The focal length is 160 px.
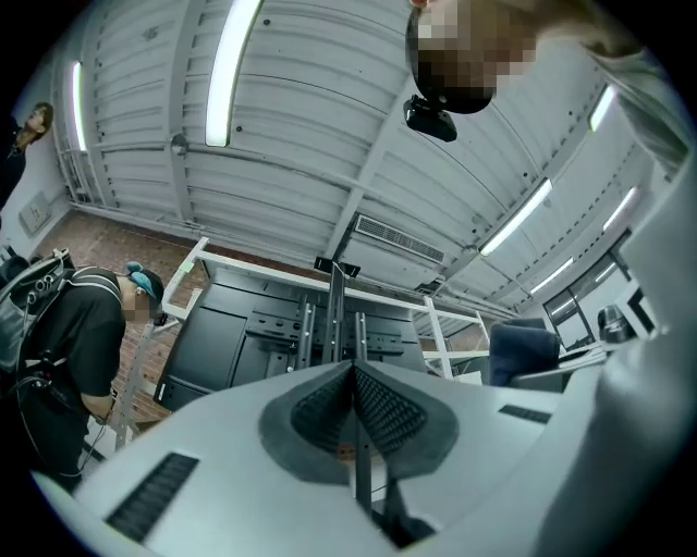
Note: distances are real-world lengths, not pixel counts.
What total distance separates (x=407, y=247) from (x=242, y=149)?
2.072m

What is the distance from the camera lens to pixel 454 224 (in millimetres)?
1864

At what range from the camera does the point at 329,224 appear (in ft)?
6.435

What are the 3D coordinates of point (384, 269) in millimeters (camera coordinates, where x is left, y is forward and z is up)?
(-453, 2084, 136)

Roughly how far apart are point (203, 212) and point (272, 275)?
195.2 centimetres

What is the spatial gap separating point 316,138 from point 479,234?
2.360m

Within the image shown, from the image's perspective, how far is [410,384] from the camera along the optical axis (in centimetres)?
7.3

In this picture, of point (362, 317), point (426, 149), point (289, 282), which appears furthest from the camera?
point (426, 149)

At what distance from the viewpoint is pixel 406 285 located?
2312 mm

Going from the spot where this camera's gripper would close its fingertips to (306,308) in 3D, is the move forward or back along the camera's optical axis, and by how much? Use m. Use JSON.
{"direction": "forward", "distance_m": 0.505}

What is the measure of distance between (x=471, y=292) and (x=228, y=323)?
11.852 ft

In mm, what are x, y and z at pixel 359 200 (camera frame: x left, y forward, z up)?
(-102, 1557, 797)

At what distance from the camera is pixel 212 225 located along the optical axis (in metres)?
1.896

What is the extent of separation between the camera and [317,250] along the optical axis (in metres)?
2.279

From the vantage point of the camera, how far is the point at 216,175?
1397 mm

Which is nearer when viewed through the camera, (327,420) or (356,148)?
(327,420)

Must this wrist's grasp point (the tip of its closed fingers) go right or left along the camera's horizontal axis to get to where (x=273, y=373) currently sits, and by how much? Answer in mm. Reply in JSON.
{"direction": "left", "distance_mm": 278}

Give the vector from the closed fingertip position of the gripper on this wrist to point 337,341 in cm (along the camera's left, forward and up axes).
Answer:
(5.8, 51.5, -18.9)

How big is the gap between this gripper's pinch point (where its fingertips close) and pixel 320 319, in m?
0.579

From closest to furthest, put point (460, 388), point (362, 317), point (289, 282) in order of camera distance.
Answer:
point (460, 388), point (362, 317), point (289, 282)

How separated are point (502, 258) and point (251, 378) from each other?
3530 mm

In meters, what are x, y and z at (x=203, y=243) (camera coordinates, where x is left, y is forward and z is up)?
(1.060, 0.944, 0.266)

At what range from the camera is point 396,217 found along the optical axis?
1845 millimetres

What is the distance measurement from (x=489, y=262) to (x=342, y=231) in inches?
99.68

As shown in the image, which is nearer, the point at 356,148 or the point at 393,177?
the point at 356,148

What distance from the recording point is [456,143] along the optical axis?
116.4 cm

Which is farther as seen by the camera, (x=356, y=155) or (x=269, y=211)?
(x=269, y=211)
